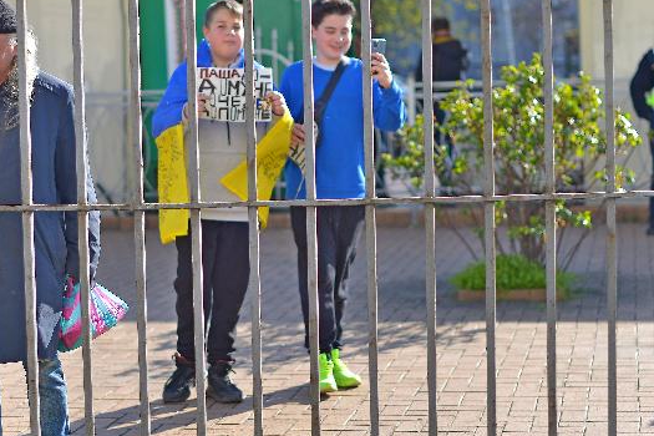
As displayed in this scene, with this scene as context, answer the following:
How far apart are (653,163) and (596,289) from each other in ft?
12.6

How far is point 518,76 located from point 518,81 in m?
0.06

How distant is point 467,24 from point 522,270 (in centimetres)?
3339

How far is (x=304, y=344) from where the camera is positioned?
29.5 ft

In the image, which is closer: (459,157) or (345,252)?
(345,252)

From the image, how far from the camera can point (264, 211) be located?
7.46m

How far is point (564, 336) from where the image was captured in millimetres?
9226

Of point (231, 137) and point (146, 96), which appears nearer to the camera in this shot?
point (231, 137)

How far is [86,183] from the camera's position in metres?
4.81

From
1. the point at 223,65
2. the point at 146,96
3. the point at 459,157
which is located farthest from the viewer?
the point at 146,96

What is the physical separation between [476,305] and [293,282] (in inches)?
73.4

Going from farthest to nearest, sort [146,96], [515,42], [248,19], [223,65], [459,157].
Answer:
[515,42]
[146,96]
[459,157]
[223,65]
[248,19]

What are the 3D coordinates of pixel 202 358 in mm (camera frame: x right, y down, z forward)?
(-354, 398, 4598)

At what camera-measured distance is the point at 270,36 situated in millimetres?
16973

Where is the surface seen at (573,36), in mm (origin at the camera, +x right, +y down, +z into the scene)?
(6125, -4502, 40174)

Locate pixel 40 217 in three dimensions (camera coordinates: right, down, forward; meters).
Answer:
(-0.98, 0.00, 5.50)

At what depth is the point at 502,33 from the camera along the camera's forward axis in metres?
51.0

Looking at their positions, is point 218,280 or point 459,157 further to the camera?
point 459,157

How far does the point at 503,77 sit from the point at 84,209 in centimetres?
648

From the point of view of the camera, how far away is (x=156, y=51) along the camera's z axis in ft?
56.1

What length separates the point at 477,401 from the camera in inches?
291

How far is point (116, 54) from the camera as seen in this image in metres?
16.6

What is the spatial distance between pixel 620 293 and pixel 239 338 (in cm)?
271
